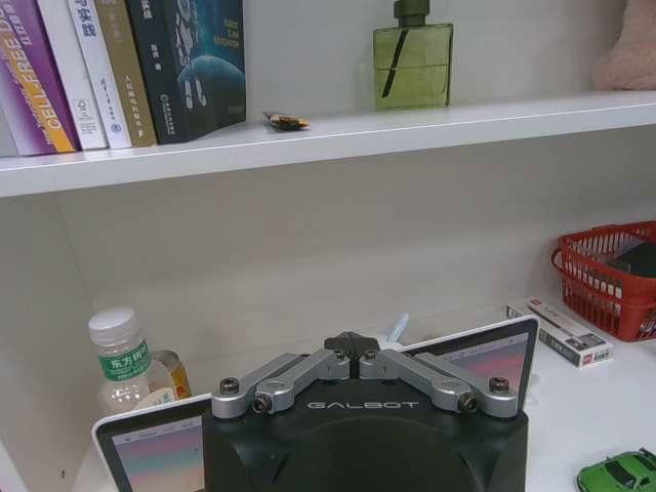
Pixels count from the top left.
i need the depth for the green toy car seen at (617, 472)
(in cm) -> 38.6 cm.
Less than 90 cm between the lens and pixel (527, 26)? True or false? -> True.
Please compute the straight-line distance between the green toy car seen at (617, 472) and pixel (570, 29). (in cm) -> 55.7 cm.
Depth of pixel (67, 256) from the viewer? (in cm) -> 50.2 cm.
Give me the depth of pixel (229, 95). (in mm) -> 434 mm.
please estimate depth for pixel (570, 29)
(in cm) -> 56.3 cm.
